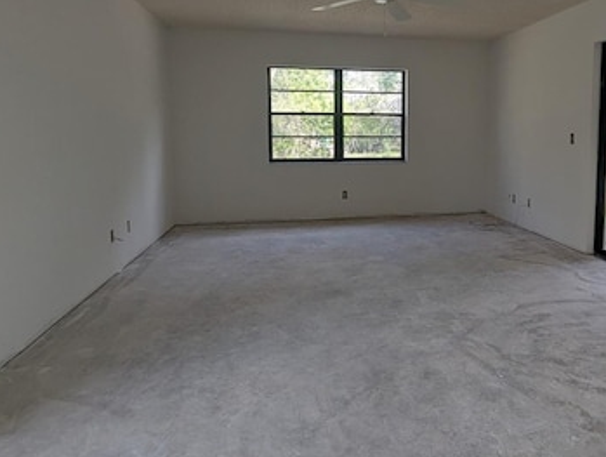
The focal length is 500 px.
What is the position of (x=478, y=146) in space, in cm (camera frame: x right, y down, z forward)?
(258, -120, 696)

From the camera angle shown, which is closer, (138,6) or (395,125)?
(138,6)

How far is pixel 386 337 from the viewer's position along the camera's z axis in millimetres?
3114

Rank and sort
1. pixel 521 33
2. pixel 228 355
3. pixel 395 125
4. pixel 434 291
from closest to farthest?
pixel 228 355
pixel 434 291
pixel 521 33
pixel 395 125

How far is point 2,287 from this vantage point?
9.96 feet

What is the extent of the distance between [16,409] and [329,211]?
476 cm

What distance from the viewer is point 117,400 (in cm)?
266

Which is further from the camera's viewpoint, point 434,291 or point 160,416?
point 434,291

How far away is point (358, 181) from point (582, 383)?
4.82 metres

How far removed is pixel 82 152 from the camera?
394cm

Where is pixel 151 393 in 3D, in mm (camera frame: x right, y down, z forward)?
(-681, 762, 2700)

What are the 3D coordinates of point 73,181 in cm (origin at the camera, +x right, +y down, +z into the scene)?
(-153, -36, 382)

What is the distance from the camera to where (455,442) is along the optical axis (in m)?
2.09

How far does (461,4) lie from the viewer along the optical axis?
14.8 ft

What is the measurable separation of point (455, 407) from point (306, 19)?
462 cm

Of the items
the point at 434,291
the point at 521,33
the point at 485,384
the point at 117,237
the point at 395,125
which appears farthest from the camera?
the point at 395,125

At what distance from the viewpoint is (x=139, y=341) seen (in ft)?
10.9

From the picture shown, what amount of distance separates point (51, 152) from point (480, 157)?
18.0 ft

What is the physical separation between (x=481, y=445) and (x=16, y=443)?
6.14ft

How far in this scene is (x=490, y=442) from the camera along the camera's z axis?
6.78 feet

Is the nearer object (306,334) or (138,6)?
(306,334)

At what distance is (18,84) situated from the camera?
3.05 meters

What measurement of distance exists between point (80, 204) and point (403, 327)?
2439mm
